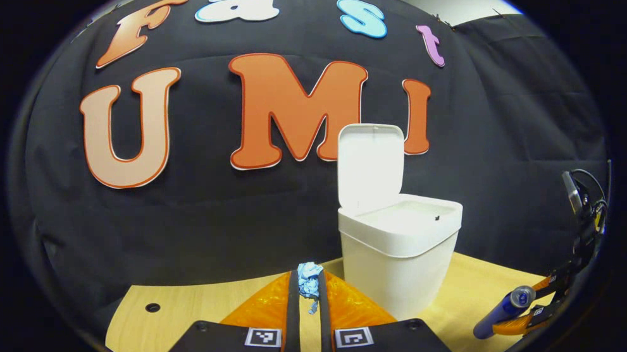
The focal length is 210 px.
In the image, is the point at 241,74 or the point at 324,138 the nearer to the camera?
the point at 241,74

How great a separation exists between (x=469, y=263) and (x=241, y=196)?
2.404ft

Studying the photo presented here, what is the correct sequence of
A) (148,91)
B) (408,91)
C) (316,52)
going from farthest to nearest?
(408,91), (316,52), (148,91)

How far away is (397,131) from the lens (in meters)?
0.455

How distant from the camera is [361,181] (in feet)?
1.420

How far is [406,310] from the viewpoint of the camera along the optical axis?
26.6 cm

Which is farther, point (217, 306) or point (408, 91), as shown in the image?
point (408, 91)

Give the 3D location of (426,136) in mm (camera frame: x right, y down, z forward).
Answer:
(398, -161, 627)

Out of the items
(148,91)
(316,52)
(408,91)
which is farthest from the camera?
(408,91)

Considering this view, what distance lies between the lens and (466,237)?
0.811 m

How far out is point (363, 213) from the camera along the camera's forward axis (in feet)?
1.264

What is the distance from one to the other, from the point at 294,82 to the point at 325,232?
17.11 inches

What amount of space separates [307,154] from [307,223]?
0.637ft

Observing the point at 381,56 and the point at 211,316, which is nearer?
the point at 211,316

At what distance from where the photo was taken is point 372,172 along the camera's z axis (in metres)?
0.444

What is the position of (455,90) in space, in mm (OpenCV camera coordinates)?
(667, -469, 698)

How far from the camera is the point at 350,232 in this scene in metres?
0.328

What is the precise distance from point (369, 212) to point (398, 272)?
17.3cm

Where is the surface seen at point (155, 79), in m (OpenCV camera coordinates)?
(-0.347, -0.253, 0.296)

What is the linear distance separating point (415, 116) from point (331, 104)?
0.331m

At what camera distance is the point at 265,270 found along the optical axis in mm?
477

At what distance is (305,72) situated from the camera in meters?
0.432

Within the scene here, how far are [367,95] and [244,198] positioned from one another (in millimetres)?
445
